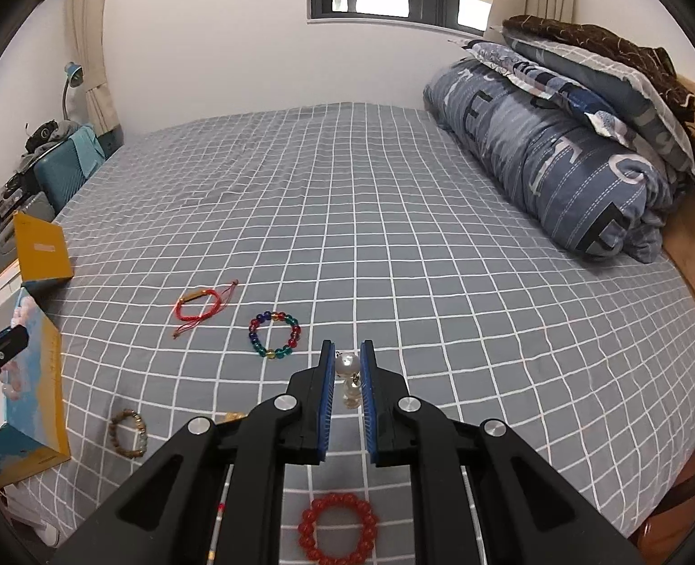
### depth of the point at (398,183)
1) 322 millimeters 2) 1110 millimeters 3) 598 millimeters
3)

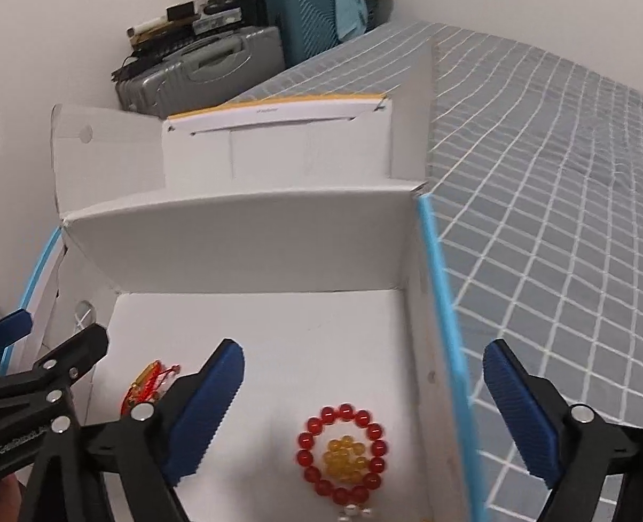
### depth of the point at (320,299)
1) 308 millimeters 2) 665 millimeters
1)

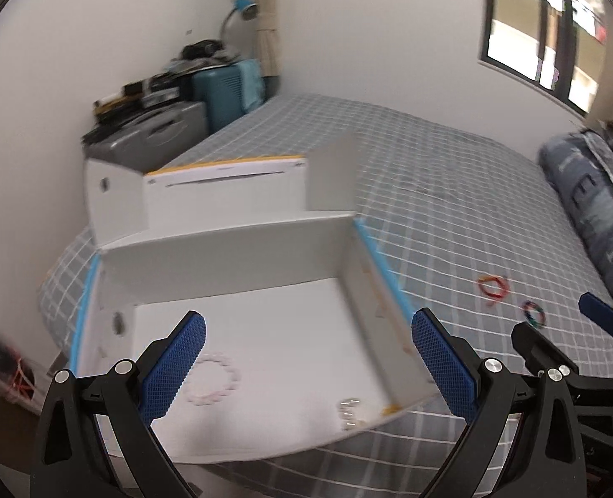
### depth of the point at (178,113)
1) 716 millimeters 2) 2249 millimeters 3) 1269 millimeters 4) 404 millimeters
1)

